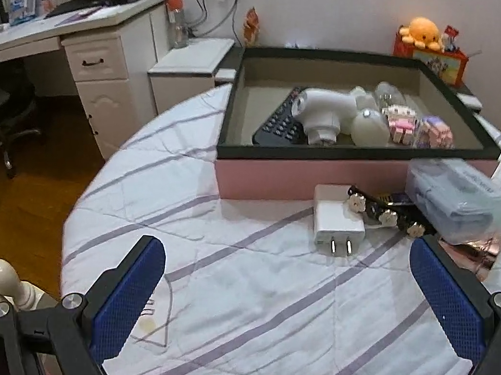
[request] Which half of the picture (left or right) would you mask so that the white charger disappears?
A) right
B) left
[reply] A
[request] Compared with the right side of the image, does the left side show more or less of the black flowered hair clip?
A) less
B) more
[reply] A
[request] Which side border of the image, right or left, has more space between it and the black flowered hair clip?
A) left
B) right
[reply] A
